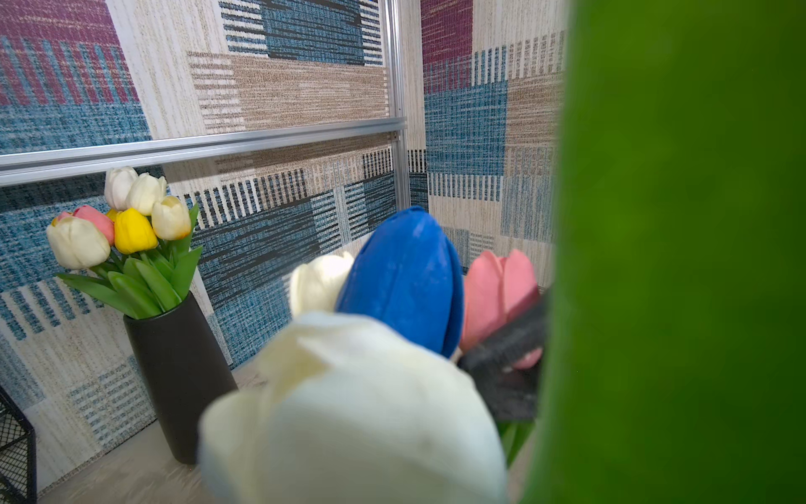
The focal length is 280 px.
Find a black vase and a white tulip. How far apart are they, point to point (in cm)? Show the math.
Black vase: at (174, 345), depth: about 33.5 cm
White tulip: at (121, 177), depth: about 30.3 cm
Offset in the image plane: about 18.2 cm
Depth offset = 33.5 - 30.3 = 3.2 cm
Distance = sqrt(offset in the image plane^2 + depth offset^2) = sqrt(18.2^2 + 3.2^2) = 18.5 cm
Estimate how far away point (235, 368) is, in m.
0.56
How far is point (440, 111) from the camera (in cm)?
72.3
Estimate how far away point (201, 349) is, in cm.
36.4
